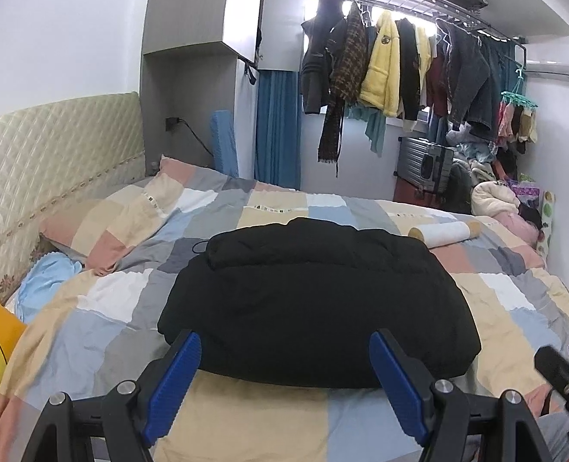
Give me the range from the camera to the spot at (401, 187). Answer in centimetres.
236.5 cm
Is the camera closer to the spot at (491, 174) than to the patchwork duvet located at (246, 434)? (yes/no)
no
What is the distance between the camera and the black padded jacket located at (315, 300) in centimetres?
34.0 cm
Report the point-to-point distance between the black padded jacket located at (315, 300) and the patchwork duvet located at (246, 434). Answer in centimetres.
21.2 cm
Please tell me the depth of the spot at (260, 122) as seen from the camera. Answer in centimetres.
222.8 cm
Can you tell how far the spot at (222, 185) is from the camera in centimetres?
118.4 cm
